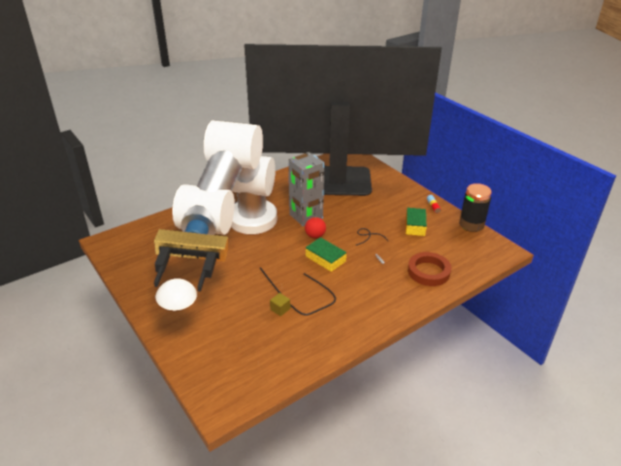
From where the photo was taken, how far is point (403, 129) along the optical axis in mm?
1730

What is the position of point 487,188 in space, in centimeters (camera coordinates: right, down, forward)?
(49.8, -12.4, 159.1)

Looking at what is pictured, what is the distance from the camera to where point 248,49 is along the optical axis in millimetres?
1595

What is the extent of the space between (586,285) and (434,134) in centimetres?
98.3

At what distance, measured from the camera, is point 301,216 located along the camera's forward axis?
64.57 inches

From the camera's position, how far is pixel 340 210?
1723 mm

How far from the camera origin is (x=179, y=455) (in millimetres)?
1778

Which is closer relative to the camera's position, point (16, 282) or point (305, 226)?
point (305, 226)

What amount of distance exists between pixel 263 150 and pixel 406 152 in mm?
449

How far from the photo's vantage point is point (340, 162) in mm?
1776

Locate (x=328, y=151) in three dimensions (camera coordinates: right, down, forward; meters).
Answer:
(0.057, -0.255, 1.784)

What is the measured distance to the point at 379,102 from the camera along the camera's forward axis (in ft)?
5.510

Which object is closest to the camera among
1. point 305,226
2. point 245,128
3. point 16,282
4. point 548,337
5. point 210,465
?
point 245,128

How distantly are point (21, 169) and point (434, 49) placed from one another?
1.616m

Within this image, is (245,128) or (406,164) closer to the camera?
(245,128)

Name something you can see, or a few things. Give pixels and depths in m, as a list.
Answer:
- sponge (415, 221): 1.612 m
- jar (475, 208): 1.582 m

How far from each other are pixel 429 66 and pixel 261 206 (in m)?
0.621

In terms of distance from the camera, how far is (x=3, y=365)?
2059 millimetres
